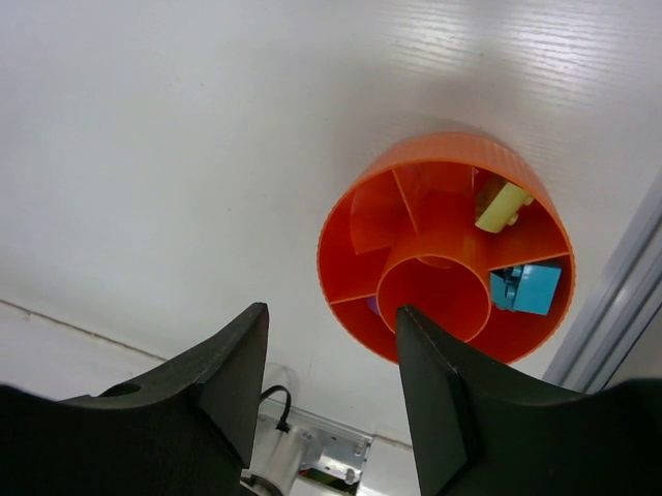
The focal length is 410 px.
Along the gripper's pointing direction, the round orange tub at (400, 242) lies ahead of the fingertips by 3.1 inches.
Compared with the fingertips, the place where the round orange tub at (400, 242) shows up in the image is higher.
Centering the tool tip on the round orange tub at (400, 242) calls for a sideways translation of 1.6 inches to the right.
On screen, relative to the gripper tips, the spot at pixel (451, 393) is lower.
